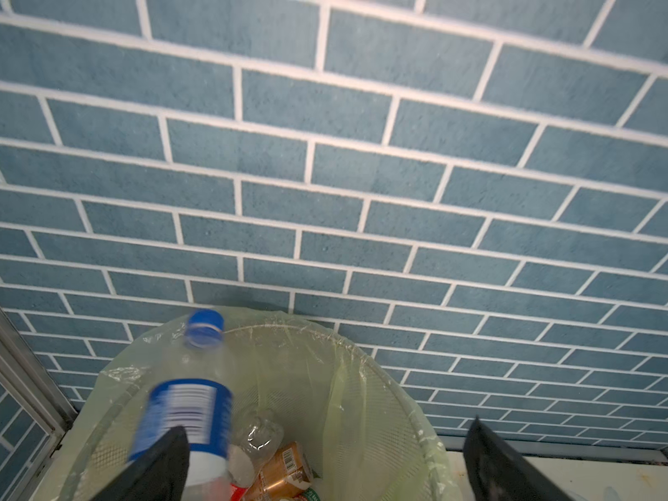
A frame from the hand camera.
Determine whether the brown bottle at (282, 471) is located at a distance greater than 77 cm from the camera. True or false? False
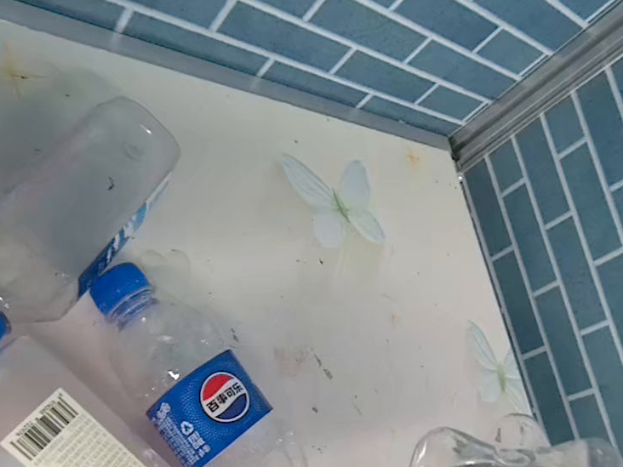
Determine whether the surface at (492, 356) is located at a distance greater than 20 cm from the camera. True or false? True
